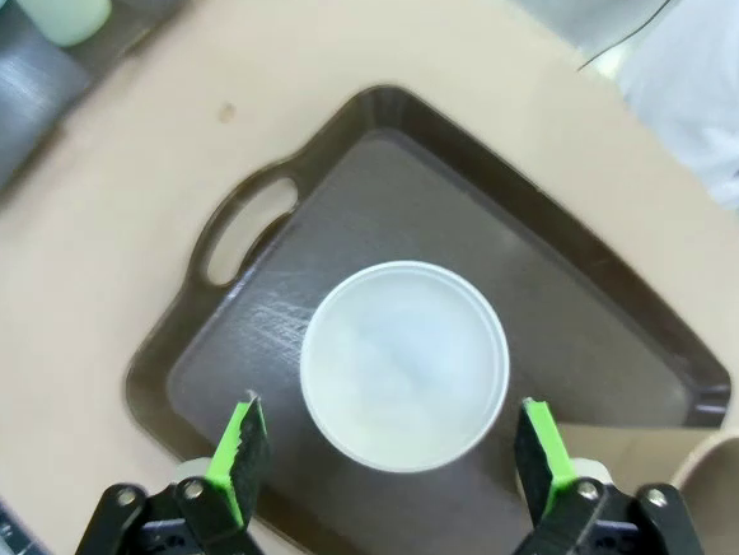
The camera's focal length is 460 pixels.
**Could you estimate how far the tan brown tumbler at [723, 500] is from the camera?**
17.0 cm

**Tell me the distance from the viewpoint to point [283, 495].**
27.1 cm

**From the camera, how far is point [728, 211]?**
35.1 cm

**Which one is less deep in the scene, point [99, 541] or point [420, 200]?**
Point [99, 541]

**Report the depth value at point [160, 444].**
25.2 cm

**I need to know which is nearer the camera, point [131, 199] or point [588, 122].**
Point [131, 199]

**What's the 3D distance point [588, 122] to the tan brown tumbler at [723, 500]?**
30.5 cm

